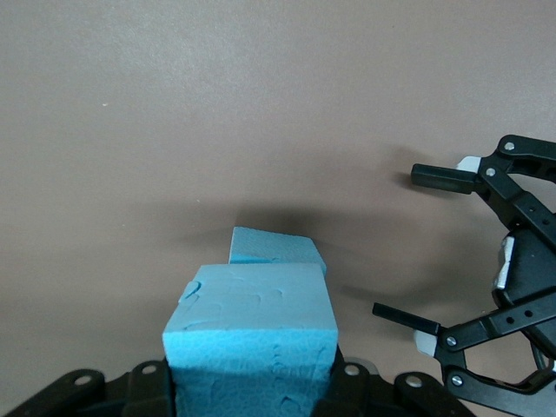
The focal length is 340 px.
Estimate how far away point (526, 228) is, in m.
0.18
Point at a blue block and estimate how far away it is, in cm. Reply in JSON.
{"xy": [254, 247], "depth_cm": 20.9}
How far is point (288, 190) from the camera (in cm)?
24.6
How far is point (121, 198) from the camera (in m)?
0.23
